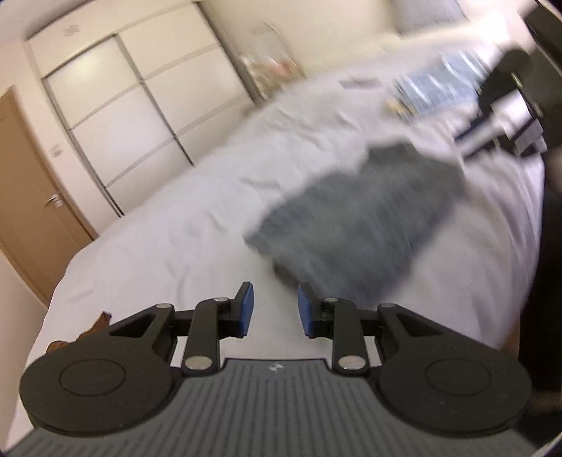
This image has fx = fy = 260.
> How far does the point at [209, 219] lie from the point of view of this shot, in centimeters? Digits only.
60.3
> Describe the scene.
A tilted view shows a large white surface that looks like a bed, with a rumpled grey cloth in the middle and a blue-and-white patterned cloth farther back. A black gripper reaches in from the bottom, and part of another dark device shows at the right edge. A brown door and pale wall or cabinet panels stand in the background.
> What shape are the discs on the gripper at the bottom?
They are round.
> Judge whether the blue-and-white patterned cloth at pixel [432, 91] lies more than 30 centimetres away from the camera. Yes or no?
yes
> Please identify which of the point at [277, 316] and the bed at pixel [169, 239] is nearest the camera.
point at [277, 316]
